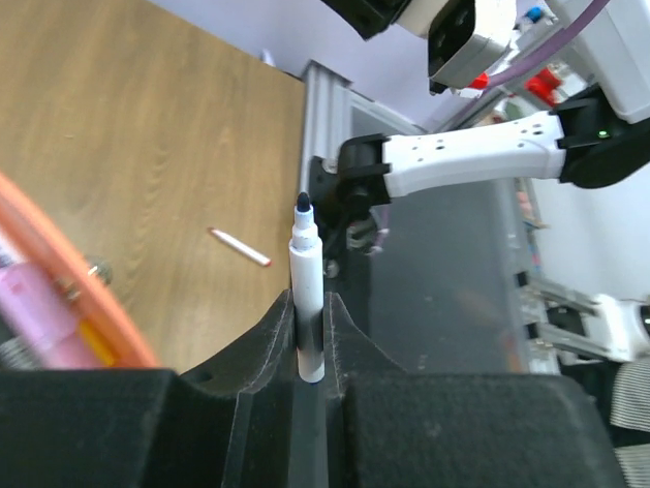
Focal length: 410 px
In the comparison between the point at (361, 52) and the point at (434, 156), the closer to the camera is the point at (434, 156).
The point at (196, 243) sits 48.1 centimeters from the camera.
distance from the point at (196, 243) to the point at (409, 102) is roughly 53.8 centimeters
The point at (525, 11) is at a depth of 67.3 centimeters.
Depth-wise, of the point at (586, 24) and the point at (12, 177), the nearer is the point at (586, 24).
